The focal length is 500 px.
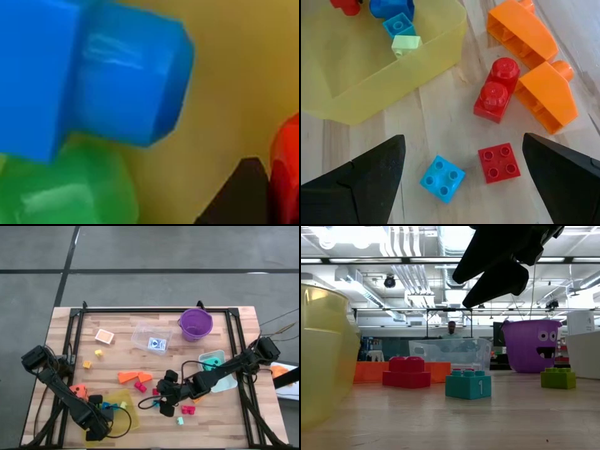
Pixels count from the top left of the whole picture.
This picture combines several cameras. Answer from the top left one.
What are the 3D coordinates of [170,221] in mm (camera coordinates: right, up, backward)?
(6, -30, -136)

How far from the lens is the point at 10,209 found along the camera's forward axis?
0.104 meters

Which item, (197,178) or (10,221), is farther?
(197,178)

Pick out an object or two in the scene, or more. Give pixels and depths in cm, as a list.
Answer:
- green brick (34, 215): 10.6 cm

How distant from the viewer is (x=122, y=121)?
9.3cm

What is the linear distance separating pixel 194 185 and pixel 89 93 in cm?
5.2

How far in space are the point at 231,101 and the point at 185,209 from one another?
34 mm

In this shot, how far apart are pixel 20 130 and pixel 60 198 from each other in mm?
22

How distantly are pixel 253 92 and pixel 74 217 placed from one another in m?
0.050

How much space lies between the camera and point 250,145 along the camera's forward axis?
4.90 inches

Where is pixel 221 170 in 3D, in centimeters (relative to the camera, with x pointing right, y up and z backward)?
(1.9, -1.5, -12.8)

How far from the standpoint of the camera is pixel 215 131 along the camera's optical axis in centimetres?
12.4

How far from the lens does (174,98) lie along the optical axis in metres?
0.094

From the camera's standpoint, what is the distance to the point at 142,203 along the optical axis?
135 mm

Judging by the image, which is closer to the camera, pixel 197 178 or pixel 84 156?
pixel 84 156

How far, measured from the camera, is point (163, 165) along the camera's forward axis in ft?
0.424

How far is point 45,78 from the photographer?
87mm
